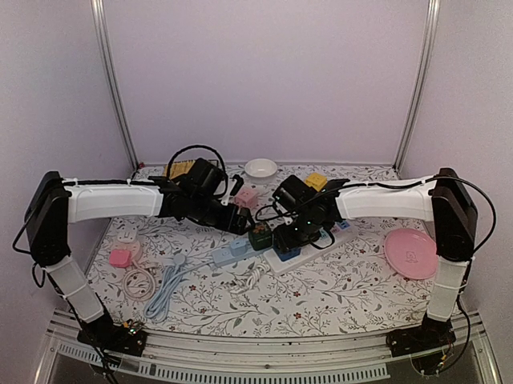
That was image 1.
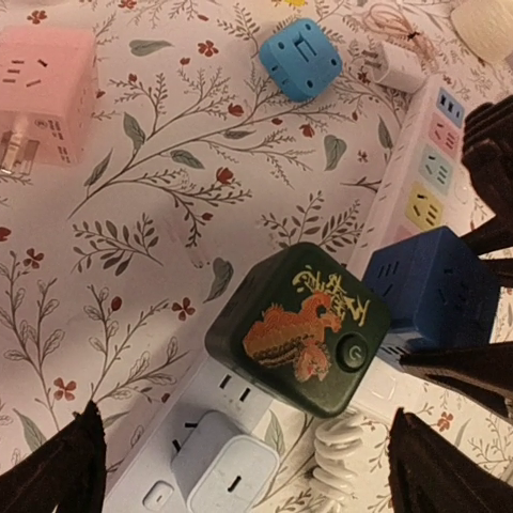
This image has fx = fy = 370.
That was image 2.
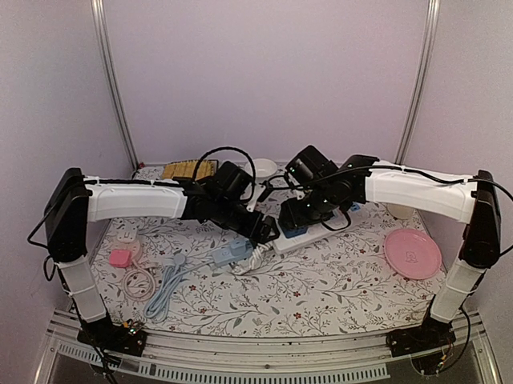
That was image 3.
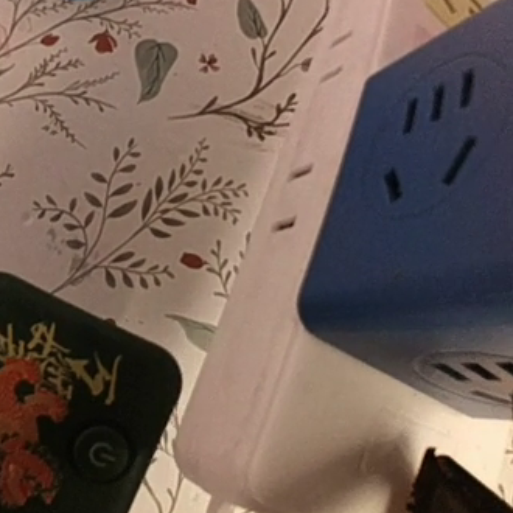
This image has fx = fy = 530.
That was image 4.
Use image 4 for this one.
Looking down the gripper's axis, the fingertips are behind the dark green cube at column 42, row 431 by 0.015m.
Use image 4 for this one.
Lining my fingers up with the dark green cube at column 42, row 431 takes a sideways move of 0.036m left.
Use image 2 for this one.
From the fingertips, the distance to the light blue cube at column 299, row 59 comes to 0.248m.
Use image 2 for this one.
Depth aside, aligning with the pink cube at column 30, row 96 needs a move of 0.105m left and 0.093m up.
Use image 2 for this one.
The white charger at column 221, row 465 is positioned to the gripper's left.
